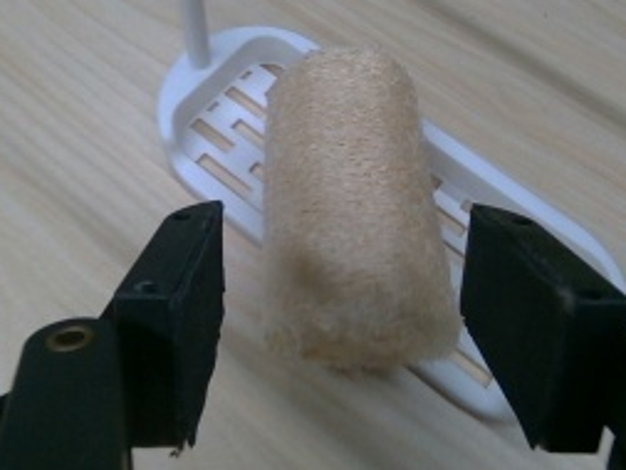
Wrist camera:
**The sponge near (360, 307) width?
A: 1.1 centimetres
B: 8.4 centimetres
C: 4.2 centimetres
D: 2.1 centimetres**
C

**How far away from the viewer does the sponge near (360, 307) sit?
A: 23.2 centimetres
B: 12.0 centimetres
C: 6.2 centimetres**
B

**How long is the sponge near (360, 307)?
A: 17.2 centimetres
B: 8.3 centimetres**
B

